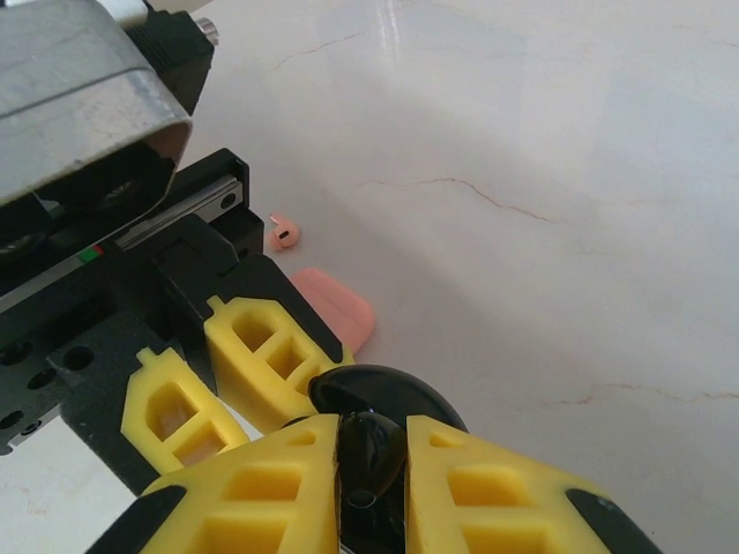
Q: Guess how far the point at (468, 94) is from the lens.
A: Roughly 34.6 centimeters from the viewpoint.
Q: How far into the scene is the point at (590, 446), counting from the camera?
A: It's roughly 20.1 centimeters from the lens.
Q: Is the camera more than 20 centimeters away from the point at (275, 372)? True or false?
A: false
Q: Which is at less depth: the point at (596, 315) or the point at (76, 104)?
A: It's the point at (76, 104).
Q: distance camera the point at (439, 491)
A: Close to 6.3 centimeters.
